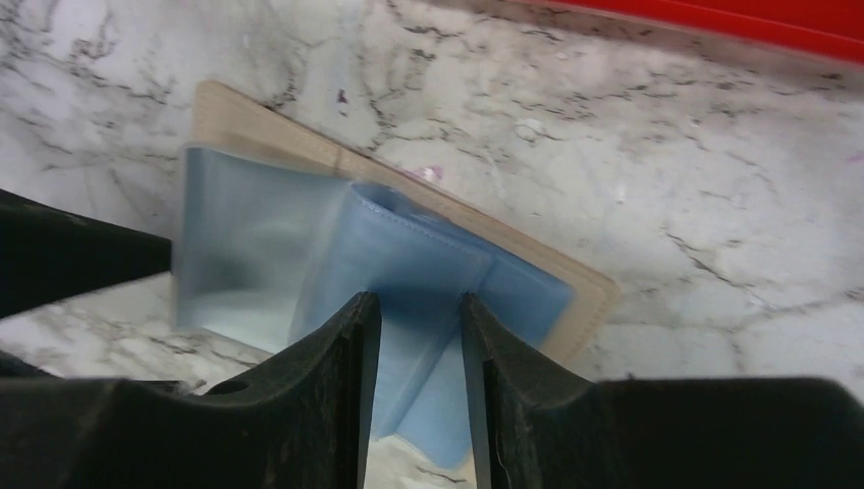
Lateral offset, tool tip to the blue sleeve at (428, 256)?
Right 0.3 cm.
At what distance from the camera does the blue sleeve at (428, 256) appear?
Approximately 14.1 cm.
